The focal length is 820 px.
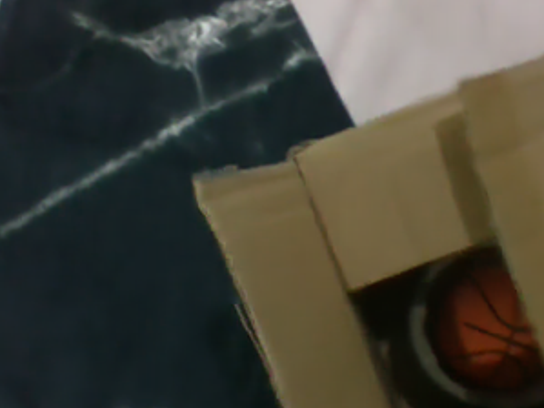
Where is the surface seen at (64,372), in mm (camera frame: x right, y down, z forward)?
(-117, 95, 471)

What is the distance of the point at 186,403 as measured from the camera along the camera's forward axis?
0.462 meters

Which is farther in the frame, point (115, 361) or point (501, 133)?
point (115, 361)

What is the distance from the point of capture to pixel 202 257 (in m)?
0.463

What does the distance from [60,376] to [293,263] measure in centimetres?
23.2

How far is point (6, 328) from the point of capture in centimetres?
47.6

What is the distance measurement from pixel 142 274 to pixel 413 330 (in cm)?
16.3

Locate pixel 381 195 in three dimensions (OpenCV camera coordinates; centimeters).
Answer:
(4.1, -0.3, 30.9)

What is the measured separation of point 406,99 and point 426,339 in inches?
5.45

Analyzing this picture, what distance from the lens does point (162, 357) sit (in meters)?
0.464

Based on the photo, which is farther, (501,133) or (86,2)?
(86,2)

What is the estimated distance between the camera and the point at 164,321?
18.28 inches

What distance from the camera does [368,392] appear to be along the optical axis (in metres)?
0.301

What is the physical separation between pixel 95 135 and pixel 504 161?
263 mm

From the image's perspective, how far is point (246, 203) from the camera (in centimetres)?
28.2

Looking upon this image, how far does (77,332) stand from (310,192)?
0.214m

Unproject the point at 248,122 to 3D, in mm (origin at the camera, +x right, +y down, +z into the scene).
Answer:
(-13, -45, 461)

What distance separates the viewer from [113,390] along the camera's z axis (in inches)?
18.38

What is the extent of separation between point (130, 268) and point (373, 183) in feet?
0.663

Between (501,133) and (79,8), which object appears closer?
(501,133)

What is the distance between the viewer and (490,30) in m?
0.447
